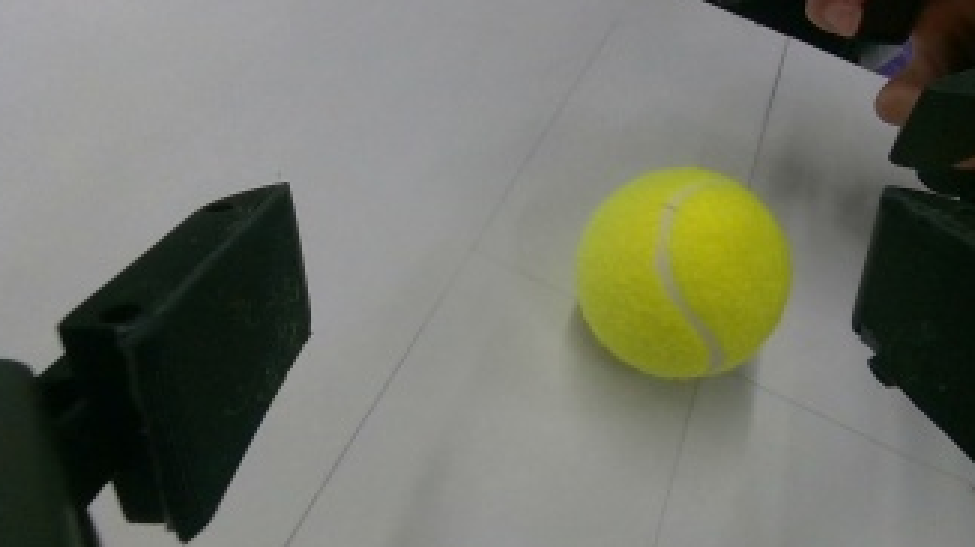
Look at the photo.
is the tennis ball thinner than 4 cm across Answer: no
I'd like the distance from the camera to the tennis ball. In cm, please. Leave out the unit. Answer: 18
